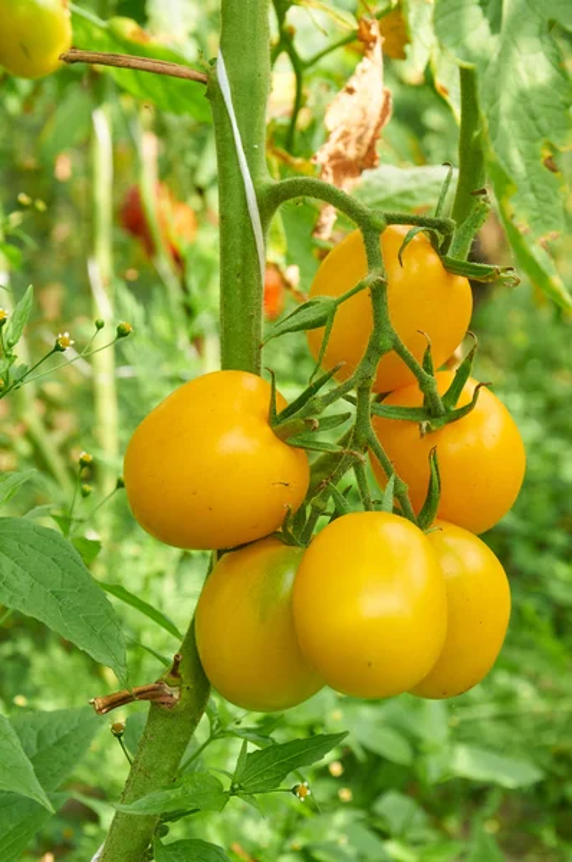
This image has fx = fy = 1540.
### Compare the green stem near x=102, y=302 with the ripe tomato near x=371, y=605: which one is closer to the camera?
The ripe tomato sits closer.

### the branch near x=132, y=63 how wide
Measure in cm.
About 0.4 cm across.

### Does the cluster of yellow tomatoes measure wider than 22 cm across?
no

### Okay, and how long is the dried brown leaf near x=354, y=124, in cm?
Somewhere around 9.8 cm.

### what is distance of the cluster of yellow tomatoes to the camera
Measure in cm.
Depth: 52.3 cm.

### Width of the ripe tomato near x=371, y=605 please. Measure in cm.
I'd estimate 5.2 cm.

